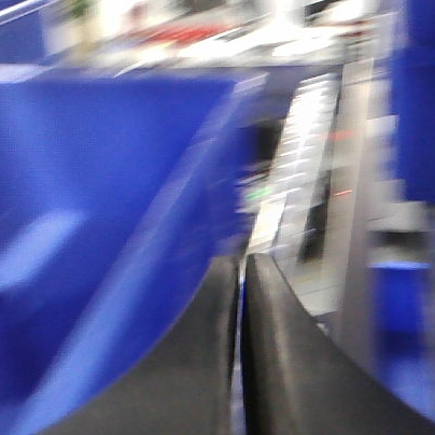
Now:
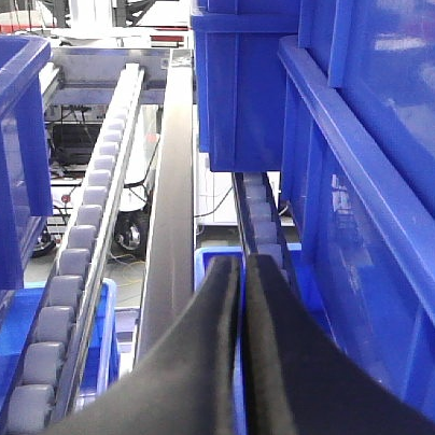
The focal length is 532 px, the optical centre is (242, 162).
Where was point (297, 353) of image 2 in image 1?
on the gripper
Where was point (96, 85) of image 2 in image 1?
[288, 95]
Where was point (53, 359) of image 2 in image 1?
hidden
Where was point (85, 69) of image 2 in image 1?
[279, 80]
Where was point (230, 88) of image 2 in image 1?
[430, 120]
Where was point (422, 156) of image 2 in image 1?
out of view
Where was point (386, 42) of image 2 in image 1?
out of view
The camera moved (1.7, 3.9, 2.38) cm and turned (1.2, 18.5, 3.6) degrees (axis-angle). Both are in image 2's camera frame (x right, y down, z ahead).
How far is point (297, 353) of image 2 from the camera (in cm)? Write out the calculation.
Same point in image 1: it moves with the camera, so can't triangulate
Depth: about 7.8 cm
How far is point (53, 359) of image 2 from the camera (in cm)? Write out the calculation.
Same point in image 1: hidden, so can't triangulate
Depth: about 36.8 cm
